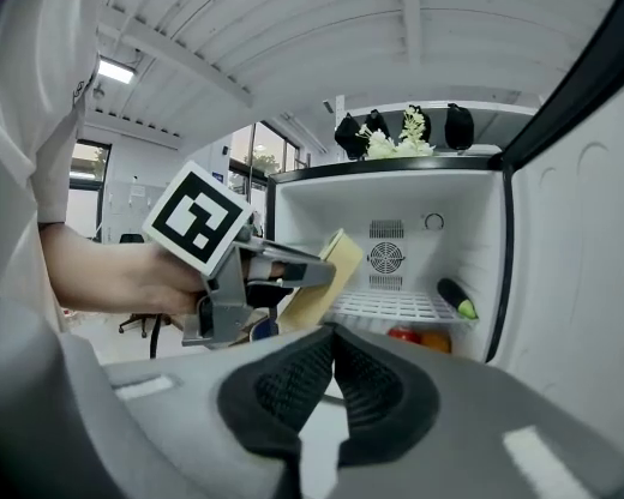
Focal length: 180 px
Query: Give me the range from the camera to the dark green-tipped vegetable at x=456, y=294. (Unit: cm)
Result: 29.0
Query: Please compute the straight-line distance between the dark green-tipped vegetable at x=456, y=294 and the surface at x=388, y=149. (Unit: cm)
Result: 31.8
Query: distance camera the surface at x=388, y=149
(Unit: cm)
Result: 29.5
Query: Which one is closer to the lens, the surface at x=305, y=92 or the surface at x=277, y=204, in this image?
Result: surface at x=277, y=204
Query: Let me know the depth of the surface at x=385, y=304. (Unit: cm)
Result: 35.4
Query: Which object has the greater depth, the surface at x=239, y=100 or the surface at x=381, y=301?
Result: surface at x=239, y=100
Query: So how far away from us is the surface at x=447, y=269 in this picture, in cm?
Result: 37.5
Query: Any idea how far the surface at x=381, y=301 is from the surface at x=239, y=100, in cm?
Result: 255.5
